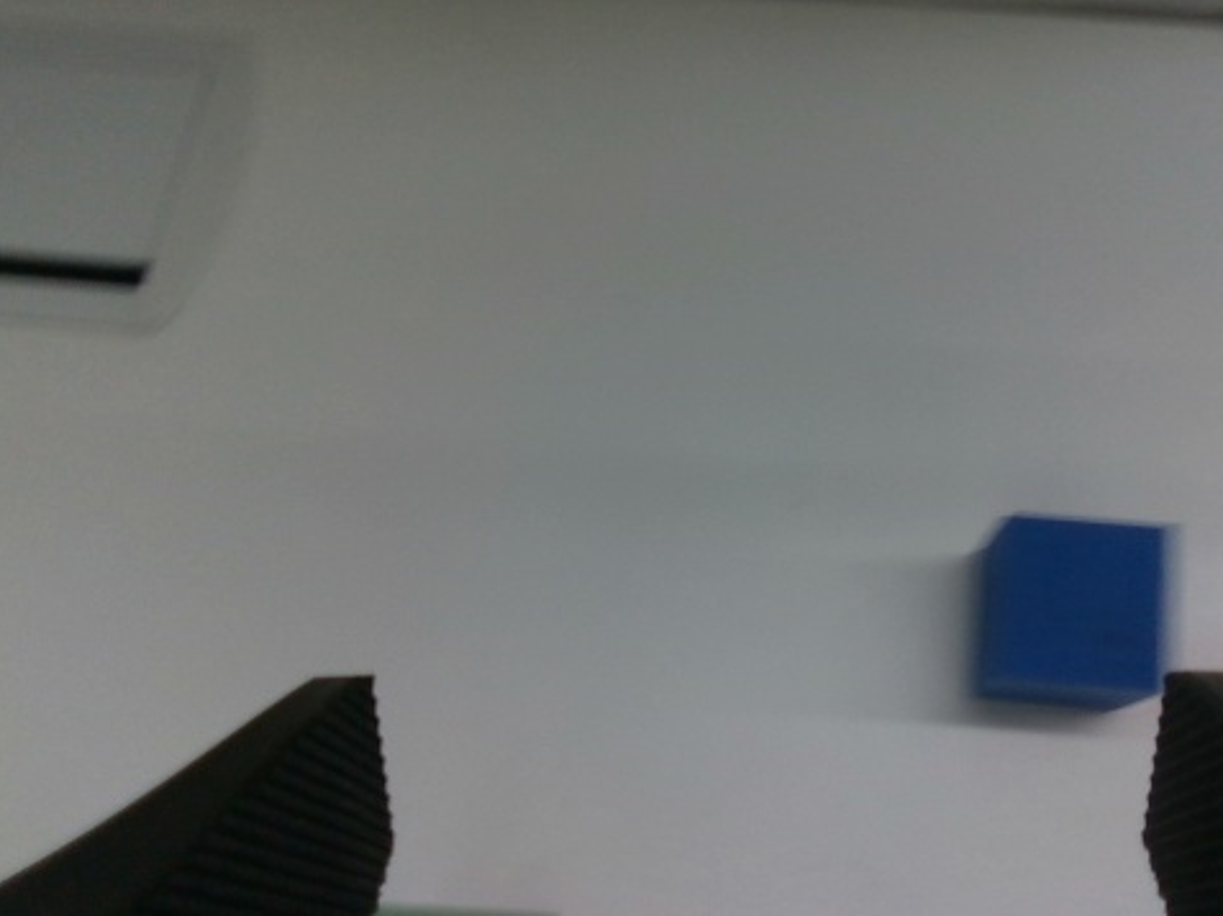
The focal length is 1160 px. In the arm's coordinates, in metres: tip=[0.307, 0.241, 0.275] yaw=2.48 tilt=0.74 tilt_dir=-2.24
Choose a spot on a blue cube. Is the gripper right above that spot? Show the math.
Blue cube: at (1070, 586)
Where the gripper would land: (733, 886)
Gap right in the image ≈ 0.100 m
Gap up in the image ≈ 0.084 m
Image right, in the arm's axes = (cos(yaw), sin(yaw)) = (cos(2.48), sin(2.48)) = (-0.789, 0.614)
Image up, in the arm's axes = (-sin(yaw), cos(yaw)) = (-0.614, -0.789)
Move = gap right × image right + gap up × image up = 0.100 × (-0.789, 0.614) + 0.084 × (-0.614, -0.789) = (-0.130, -0.005) m
Target = tip + move = (0.307, 0.241) + (-0.130, -0.005) = (0.177, 0.236) m
Distance to move = √((-0.130)² + (-0.005)²) = 0.130 m
Lined up (within 0.02 m)? 0.130 ≥ 0.02, so no
